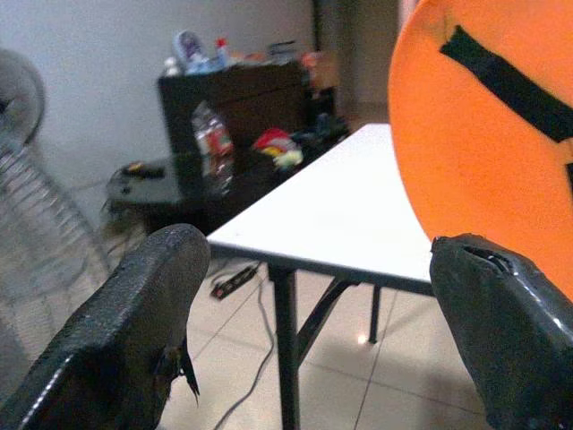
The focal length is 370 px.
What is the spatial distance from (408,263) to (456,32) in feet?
0.716

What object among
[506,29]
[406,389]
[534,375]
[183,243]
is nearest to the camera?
[534,375]

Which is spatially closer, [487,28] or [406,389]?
[487,28]

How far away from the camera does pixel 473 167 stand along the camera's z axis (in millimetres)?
218

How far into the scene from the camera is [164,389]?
73mm

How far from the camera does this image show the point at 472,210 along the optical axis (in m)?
0.222

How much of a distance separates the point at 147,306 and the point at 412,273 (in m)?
0.313

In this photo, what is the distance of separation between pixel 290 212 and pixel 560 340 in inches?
17.49

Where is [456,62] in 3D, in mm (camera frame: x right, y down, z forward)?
(97, -90, 209)

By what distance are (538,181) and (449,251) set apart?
14.9cm

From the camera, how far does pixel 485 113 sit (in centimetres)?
20.6

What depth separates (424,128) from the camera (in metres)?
0.229

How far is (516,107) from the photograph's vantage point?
0.194 metres

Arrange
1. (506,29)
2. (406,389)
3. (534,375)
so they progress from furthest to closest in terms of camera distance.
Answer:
(406,389), (506,29), (534,375)

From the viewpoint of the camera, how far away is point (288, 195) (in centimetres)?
55.4

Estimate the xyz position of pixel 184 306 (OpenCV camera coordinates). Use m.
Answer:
(-0.024, 0.021, 0.083)

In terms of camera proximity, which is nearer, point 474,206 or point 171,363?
point 171,363

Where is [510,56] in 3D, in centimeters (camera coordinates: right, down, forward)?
(11.9, -8.6, 19.2)

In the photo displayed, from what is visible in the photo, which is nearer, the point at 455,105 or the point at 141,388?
the point at 141,388

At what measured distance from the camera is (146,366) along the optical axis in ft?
0.216

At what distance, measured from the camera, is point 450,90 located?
0.215 m

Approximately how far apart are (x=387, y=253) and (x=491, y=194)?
177 mm
